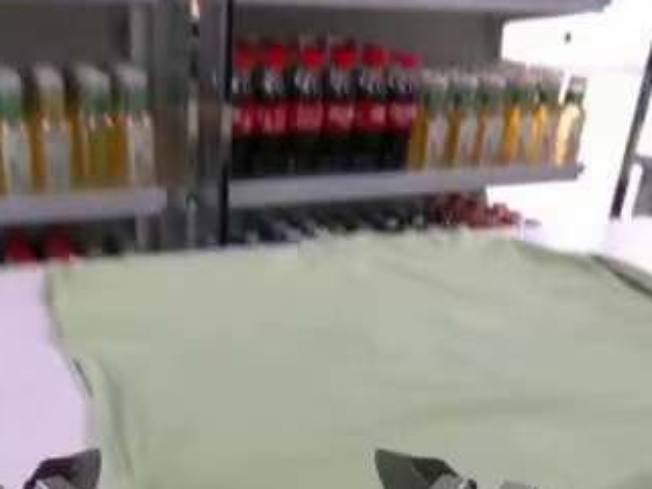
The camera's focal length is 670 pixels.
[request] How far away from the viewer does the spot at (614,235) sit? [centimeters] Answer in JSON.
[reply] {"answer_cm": 71.8}
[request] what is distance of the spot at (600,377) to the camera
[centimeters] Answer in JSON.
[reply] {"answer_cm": 45.5}
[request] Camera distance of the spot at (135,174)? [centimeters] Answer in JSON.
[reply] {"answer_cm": 83.0}
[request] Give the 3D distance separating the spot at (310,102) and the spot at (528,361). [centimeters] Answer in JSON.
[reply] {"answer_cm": 58.5}
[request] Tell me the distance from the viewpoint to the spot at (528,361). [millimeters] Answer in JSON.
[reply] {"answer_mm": 459}
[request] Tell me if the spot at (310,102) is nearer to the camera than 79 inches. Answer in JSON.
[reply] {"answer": true}
